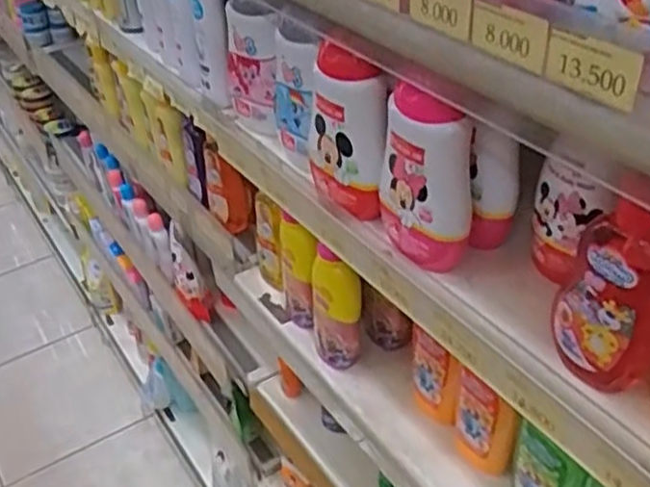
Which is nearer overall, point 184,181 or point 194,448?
point 184,181

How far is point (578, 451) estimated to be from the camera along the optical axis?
18.74 inches

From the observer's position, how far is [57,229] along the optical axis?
2.23m

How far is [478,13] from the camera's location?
16.12 inches

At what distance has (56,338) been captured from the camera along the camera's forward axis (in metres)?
2.07

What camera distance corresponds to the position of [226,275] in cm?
95.0

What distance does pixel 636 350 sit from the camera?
1.488ft

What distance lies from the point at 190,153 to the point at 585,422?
684 mm

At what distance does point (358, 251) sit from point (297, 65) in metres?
0.18

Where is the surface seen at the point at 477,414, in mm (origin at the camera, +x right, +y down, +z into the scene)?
(131, 147, 639)

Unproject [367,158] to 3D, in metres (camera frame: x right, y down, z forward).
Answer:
(0.035, -0.070, 0.602)

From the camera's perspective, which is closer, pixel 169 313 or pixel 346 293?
pixel 346 293

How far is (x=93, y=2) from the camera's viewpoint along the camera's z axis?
1167mm

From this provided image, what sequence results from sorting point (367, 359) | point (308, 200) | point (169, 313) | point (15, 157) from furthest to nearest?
point (15, 157), point (169, 313), point (367, 359), point (308, 200)

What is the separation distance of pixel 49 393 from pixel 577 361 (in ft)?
5.67

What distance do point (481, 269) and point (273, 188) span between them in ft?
0.78

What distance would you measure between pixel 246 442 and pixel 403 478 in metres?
0.55

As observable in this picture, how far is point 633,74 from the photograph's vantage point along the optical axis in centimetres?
33.9

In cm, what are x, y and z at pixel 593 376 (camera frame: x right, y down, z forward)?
(17.5, 8.7, 48.5)

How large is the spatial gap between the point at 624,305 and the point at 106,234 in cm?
127.5

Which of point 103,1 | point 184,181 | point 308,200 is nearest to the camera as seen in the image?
point 308,200

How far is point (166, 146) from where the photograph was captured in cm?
104.9

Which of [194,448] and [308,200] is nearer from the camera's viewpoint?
[308,200]
